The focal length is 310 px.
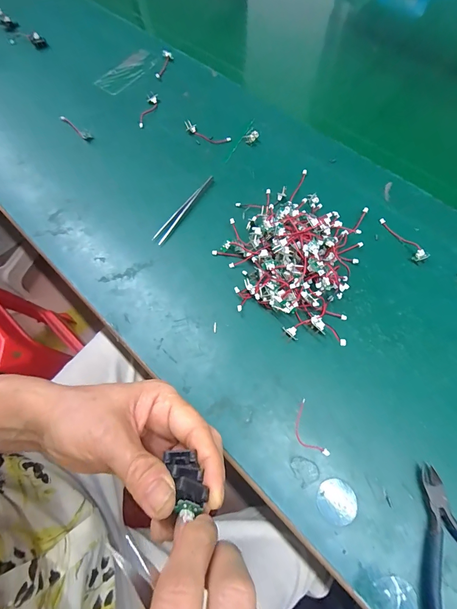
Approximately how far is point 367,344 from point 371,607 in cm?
18.0

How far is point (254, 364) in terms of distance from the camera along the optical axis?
28.3 centimetres

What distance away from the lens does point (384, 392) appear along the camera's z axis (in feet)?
0.879

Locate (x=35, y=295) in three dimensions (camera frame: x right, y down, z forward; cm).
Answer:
(-73.2, -4.2, 119.6)

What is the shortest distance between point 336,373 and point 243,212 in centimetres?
19.5

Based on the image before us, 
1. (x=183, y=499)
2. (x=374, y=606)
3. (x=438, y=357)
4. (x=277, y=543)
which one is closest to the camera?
(x=183, y=499)

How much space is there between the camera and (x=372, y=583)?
224 mm

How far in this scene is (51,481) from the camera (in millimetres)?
342

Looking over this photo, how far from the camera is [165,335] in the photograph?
29.4 cm

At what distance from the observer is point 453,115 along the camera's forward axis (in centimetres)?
40.6

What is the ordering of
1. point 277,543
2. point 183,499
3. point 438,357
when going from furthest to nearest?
point 277,543
point 438,357
point 183,499

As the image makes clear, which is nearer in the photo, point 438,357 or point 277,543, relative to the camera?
point 438,357

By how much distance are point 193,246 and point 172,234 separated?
0.094 ft

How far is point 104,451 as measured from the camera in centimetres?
19.2

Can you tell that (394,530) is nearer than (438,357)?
Yes

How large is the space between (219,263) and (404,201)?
225 millimetres

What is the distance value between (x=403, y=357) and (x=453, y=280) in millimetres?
103

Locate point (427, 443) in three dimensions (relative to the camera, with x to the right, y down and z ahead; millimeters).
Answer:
(156, 108, 251)

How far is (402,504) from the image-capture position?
0.781 feet

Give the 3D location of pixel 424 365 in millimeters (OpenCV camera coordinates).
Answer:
(173, 52, 278)

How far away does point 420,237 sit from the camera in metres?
0.331

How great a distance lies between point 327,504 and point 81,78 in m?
0.617

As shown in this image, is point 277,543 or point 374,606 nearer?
point 374,606
